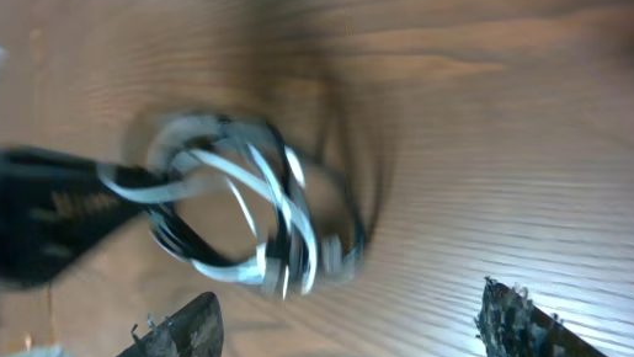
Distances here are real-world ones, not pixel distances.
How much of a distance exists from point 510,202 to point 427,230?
5.0 cm

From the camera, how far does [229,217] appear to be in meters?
0.375

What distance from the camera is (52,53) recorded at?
78.2cm

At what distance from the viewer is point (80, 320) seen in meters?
0.745

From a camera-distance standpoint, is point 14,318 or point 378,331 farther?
point 14,318

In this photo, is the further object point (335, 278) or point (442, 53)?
point (335, 278)

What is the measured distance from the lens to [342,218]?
275 millimetres

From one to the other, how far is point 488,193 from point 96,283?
2.196ft

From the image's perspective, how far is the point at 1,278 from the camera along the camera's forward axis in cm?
20.1

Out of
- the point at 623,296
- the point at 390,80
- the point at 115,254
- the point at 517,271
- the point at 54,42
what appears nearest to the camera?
the point at 623,296

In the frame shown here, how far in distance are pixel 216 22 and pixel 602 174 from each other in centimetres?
33.5

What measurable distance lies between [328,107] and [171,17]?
25.9cm

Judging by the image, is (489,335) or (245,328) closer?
(489,335)

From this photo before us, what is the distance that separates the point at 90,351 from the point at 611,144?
2.690 ft

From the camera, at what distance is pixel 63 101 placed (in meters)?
0.745

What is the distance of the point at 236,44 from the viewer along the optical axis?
35.5 cm

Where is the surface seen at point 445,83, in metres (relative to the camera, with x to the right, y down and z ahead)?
(0.071, -0.053, 0.217)

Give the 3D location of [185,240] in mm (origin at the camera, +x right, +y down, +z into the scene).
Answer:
(-87, 42, 272)

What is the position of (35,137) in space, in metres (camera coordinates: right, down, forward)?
(-0.595, -0.087, 0.879)

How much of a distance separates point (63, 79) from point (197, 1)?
48.4cm

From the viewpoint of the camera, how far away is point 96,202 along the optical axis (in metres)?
0.229

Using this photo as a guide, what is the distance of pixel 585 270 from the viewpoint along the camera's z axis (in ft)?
0.561

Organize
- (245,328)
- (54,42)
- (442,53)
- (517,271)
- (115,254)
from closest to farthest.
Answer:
(517,271) → (442,53) → (245,328) → (115,254) → (54,42)
